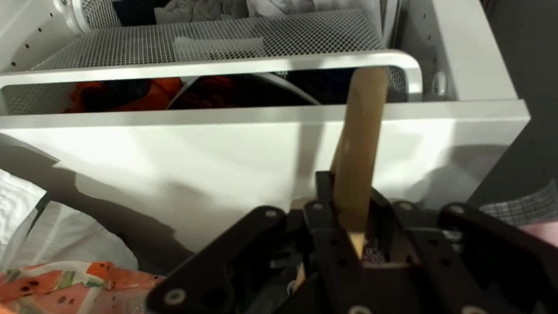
**what is distance of pixel (62, 35) to the camera
Answer in centimeters. Format: JSON**
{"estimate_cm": 44.9}

**What's the depth of the spot at (209, 162) in this frame? Answer in centimeters. Format: JSON**
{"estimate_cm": 28.4}

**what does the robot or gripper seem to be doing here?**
holding a flat stick by a drawer

**Does the gap between the lens and pixel (297, 213) exceed 17 cm? Format: JSON**
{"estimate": false}

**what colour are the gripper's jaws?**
black

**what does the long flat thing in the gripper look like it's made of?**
it looks like it's made of wood.

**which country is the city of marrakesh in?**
marrakesh is in morocco.

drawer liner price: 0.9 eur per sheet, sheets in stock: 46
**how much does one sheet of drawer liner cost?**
one sheet costs 0.9 eur.

**Which is at less depth: pixel (193, 205) or pixel (121, 114)? Format: JSON**
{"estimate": "pixel (121, 114)"}

